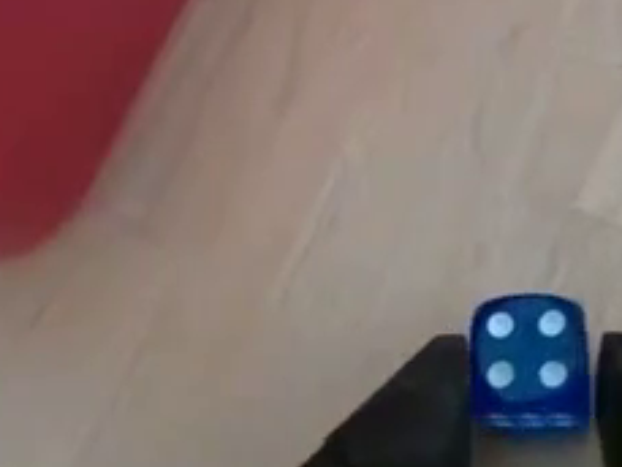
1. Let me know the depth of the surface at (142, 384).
0.131 meters.
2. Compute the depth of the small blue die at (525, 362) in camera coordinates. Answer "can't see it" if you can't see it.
0.103 meters.
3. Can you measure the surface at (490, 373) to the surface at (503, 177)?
0.035 meters.
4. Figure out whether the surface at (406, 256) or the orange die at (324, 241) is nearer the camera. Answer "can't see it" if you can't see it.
can't see it
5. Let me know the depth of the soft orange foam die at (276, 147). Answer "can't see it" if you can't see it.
can't see it
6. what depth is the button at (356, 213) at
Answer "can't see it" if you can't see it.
can't see it
